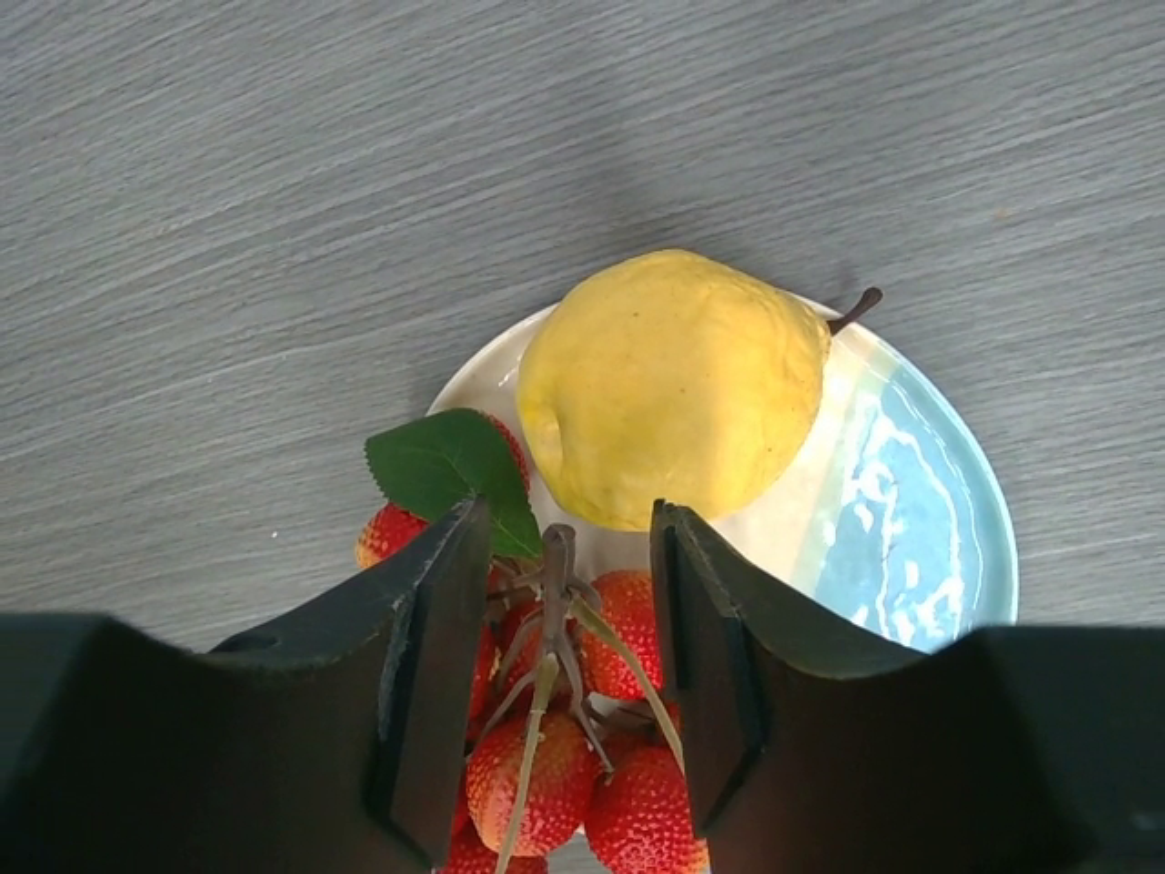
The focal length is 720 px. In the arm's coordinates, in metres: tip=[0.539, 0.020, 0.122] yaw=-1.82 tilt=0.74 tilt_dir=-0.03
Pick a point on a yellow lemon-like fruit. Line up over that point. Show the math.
Yellow lemon-like fruit: at (668, 381)
Spot straight below the gripper: (590, 498)
Gap right in the picture: about 0.019 m
Gap up in the picture: about 0.028 m
Picture right, in the arm's axes = (cos(yaw), sin(yaw)) = (cos(-1.82), sin(-1.82)) = (-0.247, -0.969)
Picture up, in the arm's axes = (-sin(yaw), cos(yaw)) = (0.969, -0.247)
Move = gap right * picture right + gap up * picture up = 0.019 * (-0.247, -0.969) + 0.028 * (0.969, -0.247) = (0.022, -0.025) m
New position = tip + move = (0.539, 0.020) + (0.022, -0.025) = (0.561, -0.005) m
Distance to move = sqrt(0.022^2 + (-0.025)^2) = 0.033 m
Lined up before the move (within 0.02 m)? 0.033 >= 0.02, so no
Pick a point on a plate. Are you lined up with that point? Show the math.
Plate: at (883, 519)
Spot straight below the gripper: (590, 498)
Gap right in the picture: about 0.083 m
Gap up in the picture: about -0.020 m
Picture right, in the arm's axes = (cos(yaw), sin(yaw)) = (cos(-1.82), sin(-1.82)) = (-0.247, -0.969)
Picture up, in the arm's axes = (-sin(yaw), cos(yaw)) = (0.969, -0.247)
Move = gap right * picture right + gap up * picture up = 0.083 * (-0.247, -0.969) + (-0.020) * (0.969, -0.247) = (-0.040, -0.075) m
New position = tip + move = (0.539, 0.020) + (-0.040, -0.075) = (0.499, -0.055) m
Distance to move = sqrt((-0.040)^2 + (-0.075)^2) = 0.085 m
Lined up (within 0.02 m)? 0.085 >= 0.02, so no
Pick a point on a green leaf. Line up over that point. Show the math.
Green leaf: at (446, 456)
Spot straight below the gripper: (590, 498)
Gap right in the picture: about -0.045 m
Gap up in the picture: about 0.004 m
Picture right, in the arm's axes = (cos(yaw), sin(yaw)) = (cos(-1.82), sin(-1.82)) = (-0.247, -0.969)
Picture up, in the arm's axes = (-sin(yaw), cos(yaw)) = (0.969, -0.247)
Move = gap right * picture right + gap up * picture up = -0.045 * (-0.247, -0.969) + 0.004 * (0.969, -0.247) = (0.015, 0.043) m
New position = tip + move = (0.539, 0.020) + (0.015, 0.043) = (0.554, 0.063) m
Distance to move = sqrt(0.015^2 + 0.043^2) = 0.046 m
Lined up before the move (within 0.02 m)? 0.046 >= 0.02, so no
